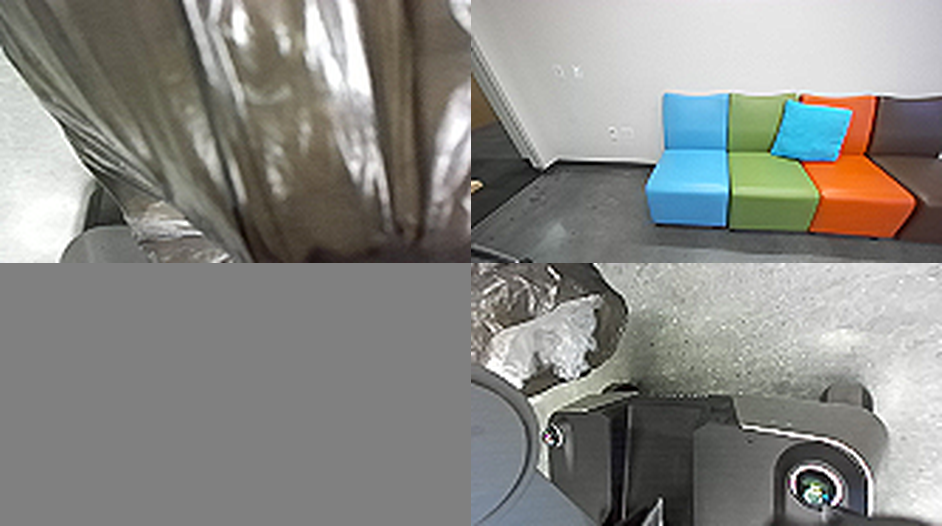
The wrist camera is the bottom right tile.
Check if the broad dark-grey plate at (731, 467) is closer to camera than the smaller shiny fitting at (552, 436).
yes
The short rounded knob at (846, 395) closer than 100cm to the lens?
yes
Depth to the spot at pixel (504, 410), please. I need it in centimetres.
approx. 18.9cm
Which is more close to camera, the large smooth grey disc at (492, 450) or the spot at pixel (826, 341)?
the large smooth grey disc at (492, 450)
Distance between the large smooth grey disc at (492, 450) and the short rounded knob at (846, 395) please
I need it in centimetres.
approx. 44.3cm
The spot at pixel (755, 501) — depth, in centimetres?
approx. 34.0cm
